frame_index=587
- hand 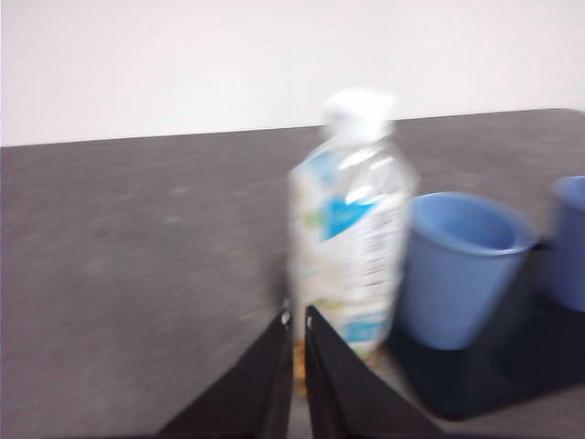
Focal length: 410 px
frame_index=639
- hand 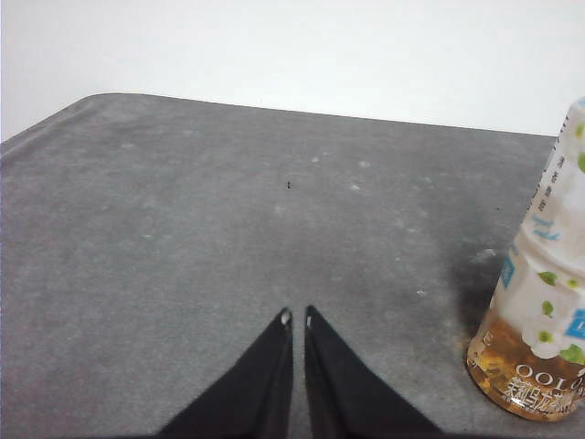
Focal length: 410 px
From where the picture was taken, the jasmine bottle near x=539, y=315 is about 21.3 cm away.
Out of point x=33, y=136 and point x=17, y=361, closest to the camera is point x=17, y=361.
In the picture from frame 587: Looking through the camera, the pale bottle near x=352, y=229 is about 22.3 cm away.
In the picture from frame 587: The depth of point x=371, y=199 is 22.1 cm.
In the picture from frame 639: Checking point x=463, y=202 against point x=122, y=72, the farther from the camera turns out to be point x=122, y=72.
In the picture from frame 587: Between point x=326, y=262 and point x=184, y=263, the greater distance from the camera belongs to point x=184, y=263.
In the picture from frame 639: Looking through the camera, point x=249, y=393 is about 7.8 cm away.
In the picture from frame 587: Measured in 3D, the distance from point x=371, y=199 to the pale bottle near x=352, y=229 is 1.9 cm.
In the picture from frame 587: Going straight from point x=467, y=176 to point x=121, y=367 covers 54.5 cm.
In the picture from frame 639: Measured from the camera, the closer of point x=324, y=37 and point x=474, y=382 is point x=474, y=382.
